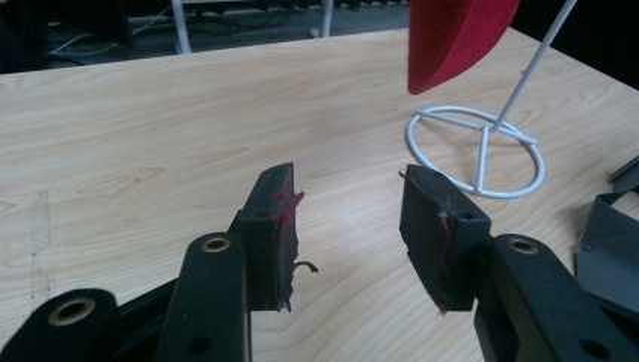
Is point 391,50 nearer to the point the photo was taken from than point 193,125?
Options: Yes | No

No

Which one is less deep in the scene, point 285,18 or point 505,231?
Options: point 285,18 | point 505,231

point 505,231

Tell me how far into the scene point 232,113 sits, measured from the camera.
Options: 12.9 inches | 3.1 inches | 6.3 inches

12.9 inches

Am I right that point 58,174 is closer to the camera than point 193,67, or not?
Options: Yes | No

Yes

